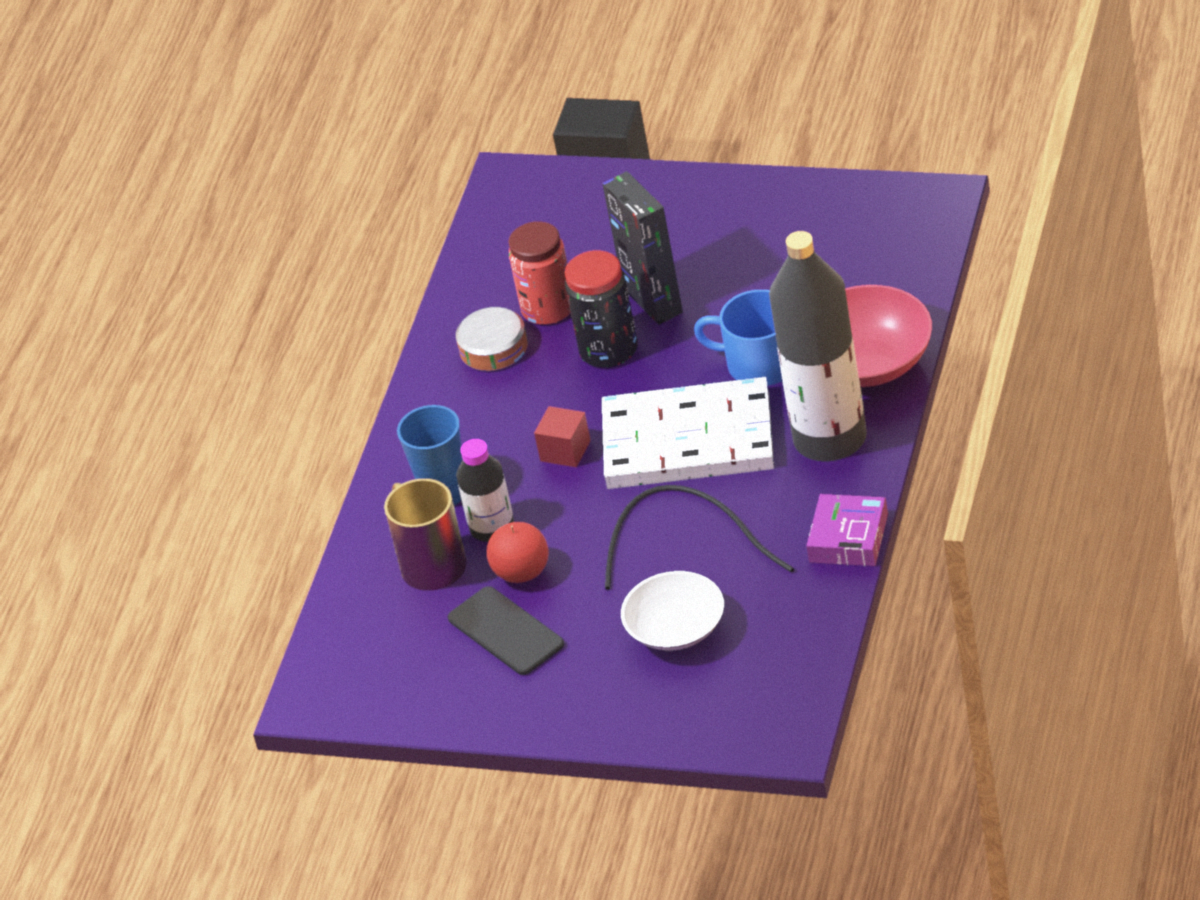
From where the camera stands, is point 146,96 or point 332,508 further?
point 146,96

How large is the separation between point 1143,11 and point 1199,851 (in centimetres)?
176.5

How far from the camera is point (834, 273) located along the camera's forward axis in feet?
16.973

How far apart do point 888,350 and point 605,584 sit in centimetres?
48.9

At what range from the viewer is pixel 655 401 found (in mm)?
5400

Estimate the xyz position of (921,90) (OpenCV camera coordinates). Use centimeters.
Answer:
(51.0, -57.0, 714.0)

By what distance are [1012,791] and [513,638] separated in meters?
0.609

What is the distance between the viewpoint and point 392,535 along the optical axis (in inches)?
205.71

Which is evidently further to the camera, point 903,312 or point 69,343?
point 69,343

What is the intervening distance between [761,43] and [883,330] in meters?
1.905

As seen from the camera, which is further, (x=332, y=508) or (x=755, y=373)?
(x=332, y=508)

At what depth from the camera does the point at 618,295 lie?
5.416 meters

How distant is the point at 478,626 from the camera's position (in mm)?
5192

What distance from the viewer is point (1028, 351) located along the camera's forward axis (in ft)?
16.095

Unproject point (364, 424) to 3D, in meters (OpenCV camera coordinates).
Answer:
(-0.354, -0.038, 6.772)

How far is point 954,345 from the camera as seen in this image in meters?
6.705

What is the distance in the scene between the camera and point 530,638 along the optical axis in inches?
203.39
